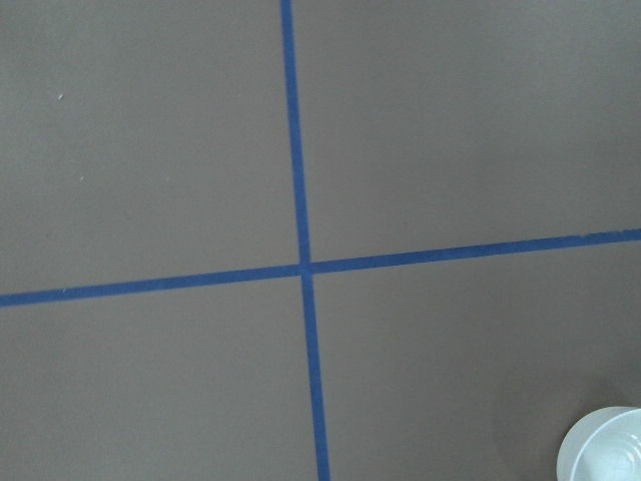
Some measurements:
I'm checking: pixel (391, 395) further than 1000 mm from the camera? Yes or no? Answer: no
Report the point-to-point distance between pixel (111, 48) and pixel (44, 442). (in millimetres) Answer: approximately 342 mm
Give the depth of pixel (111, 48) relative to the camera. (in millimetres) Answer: approximately 407 mm
